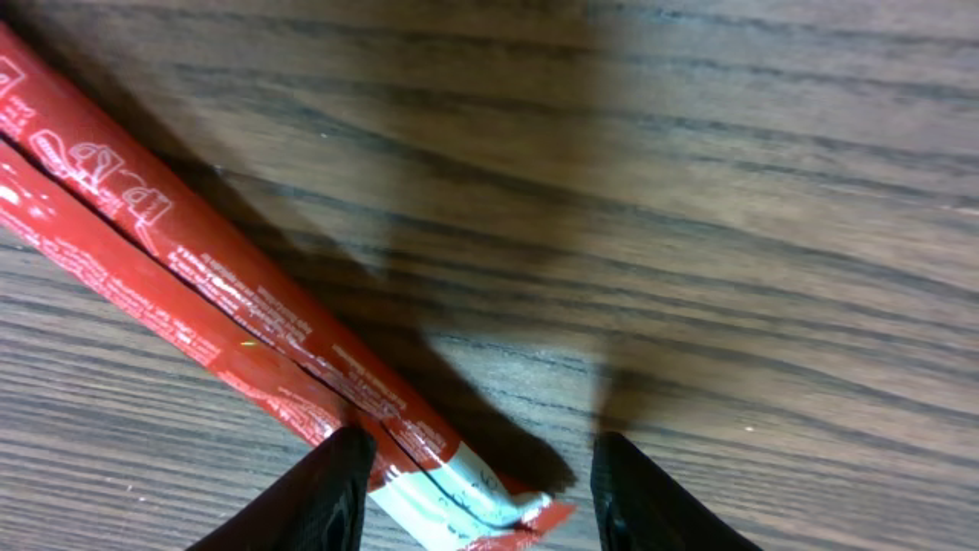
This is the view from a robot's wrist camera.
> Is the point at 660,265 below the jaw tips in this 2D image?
No.
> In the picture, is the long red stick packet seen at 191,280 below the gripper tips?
No.
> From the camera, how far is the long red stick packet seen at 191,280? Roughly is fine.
8 centimeters.
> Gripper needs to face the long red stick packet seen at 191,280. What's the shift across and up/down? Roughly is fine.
Left: 5 centimeters; up: 4 centimeters.
